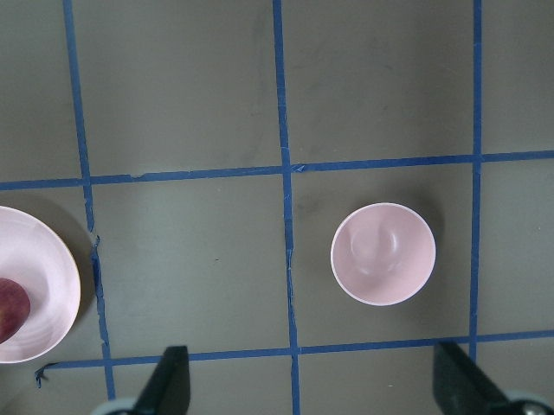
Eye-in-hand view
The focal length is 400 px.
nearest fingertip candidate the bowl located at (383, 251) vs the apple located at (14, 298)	The bowl.
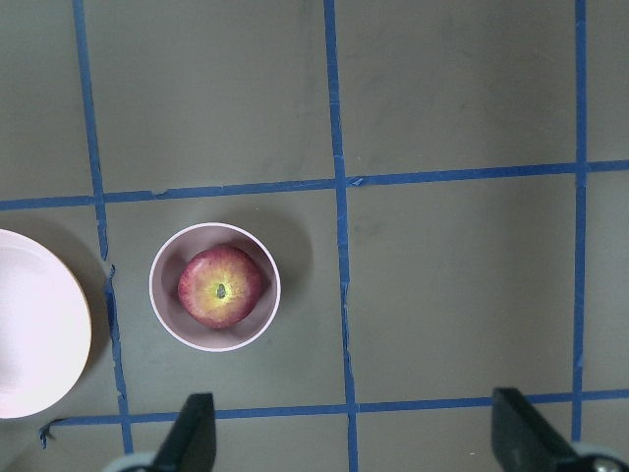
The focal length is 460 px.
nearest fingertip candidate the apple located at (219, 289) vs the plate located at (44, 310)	The apple.
